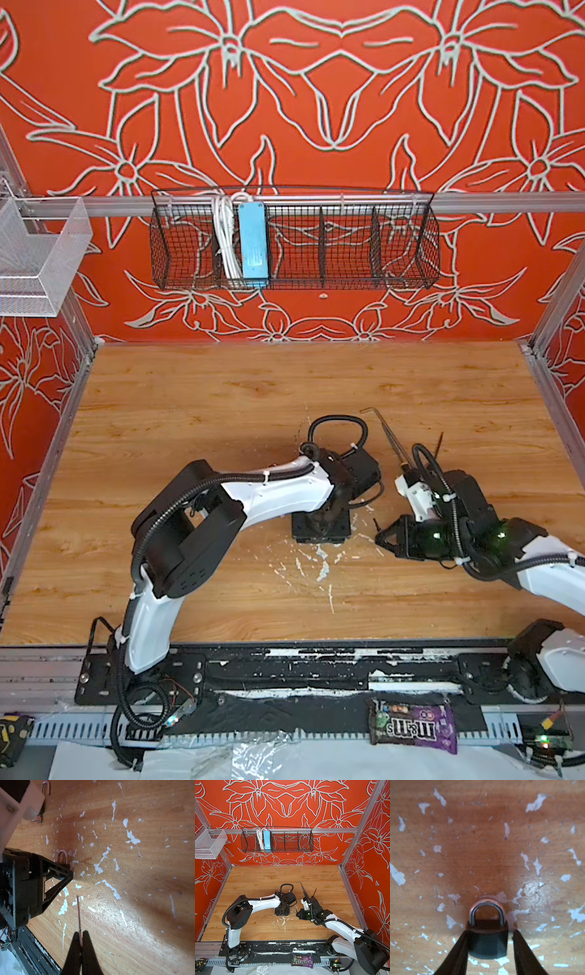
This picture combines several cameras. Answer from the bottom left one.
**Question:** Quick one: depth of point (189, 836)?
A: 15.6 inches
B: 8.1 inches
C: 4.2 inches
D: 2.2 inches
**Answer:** C

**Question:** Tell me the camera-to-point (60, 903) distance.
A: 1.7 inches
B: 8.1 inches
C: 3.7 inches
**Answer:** B

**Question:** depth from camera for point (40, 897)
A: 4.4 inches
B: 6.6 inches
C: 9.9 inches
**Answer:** A

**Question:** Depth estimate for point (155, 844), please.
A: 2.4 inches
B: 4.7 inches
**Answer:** B

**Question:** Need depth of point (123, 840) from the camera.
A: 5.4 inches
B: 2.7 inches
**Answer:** A

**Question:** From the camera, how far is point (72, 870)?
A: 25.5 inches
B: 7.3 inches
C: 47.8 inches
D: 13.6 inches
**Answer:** B

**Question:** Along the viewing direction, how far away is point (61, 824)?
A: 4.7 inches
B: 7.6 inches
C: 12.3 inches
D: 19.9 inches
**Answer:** B

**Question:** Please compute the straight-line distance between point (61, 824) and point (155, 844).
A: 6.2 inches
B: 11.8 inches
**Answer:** A

